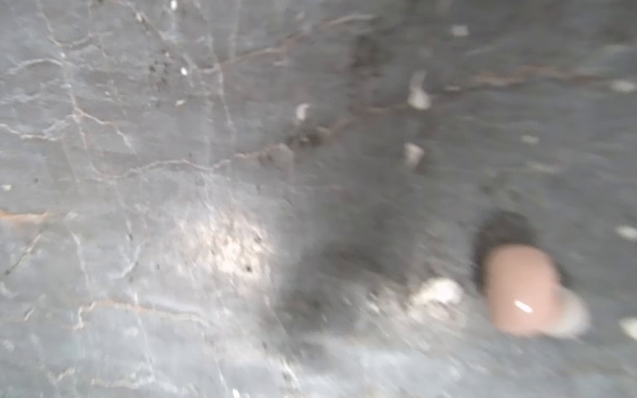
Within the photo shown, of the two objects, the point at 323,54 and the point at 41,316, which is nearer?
the point at 323,54

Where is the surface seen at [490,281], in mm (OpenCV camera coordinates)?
(43, 20, 99)

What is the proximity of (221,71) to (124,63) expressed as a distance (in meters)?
0.028

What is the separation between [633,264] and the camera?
104mm

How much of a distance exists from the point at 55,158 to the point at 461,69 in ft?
0.385

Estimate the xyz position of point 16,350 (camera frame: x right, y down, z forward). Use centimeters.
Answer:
(-12.6, 5.9, 12.9)

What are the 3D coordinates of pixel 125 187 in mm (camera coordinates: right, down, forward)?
(-61, -3, 106)

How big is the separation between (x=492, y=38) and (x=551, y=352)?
0.272 feet

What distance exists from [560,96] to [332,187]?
5.5 centimetres

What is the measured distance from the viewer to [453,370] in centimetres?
11.6

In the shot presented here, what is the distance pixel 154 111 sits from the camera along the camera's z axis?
0.100 meters

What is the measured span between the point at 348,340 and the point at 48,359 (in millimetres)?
122

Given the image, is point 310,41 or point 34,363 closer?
point 310,41

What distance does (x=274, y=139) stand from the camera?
100 millimetres

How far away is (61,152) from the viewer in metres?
0.105

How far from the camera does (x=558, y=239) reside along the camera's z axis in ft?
0.338

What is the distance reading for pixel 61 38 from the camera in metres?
0.095

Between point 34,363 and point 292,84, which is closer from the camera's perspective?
point 292,84

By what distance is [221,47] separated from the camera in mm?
94

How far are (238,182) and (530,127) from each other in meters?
0.074

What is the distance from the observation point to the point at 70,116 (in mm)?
101
